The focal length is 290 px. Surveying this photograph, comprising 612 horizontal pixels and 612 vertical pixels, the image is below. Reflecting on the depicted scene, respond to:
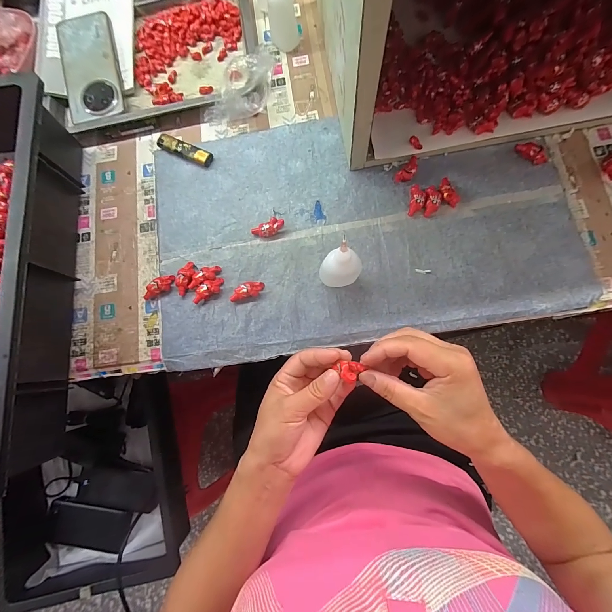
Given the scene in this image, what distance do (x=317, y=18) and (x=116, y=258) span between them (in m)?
0.444

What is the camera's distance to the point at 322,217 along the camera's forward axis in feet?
1.215

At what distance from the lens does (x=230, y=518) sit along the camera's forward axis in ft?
0.933

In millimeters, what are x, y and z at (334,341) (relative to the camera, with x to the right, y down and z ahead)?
(33, 42, 344)

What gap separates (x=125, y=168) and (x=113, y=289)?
174 mm

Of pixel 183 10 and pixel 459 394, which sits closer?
pixel 459 394

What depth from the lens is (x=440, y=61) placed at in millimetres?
374

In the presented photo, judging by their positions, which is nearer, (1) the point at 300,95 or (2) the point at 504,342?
(1) the point at 300,95

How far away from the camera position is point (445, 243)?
35.2 cm

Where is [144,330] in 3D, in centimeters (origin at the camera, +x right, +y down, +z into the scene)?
(-19.9, 3.0, 36.2)

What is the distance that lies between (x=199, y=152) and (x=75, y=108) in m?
0.193

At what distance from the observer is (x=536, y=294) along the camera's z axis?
330 mm

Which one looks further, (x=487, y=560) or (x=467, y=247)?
(x=467, y=247)

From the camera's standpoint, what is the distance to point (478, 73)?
0.360m

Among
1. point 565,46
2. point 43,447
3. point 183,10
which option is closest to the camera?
point 43,447

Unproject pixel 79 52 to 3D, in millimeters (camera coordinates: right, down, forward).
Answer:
(-315, -353, 411)

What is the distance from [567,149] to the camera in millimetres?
360

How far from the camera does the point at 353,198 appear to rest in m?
0.372

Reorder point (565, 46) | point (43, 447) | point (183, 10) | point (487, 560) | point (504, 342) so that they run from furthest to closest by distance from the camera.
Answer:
point (504, 342)
point (183, 10)
point (565, 46)
point (43, 447)
point (487, 560)

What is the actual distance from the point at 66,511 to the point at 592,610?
2.543 ft

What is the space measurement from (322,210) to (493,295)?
22.3 centimetres

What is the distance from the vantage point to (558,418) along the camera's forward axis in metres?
0.929

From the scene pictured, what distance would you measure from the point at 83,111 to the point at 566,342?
134.4cm
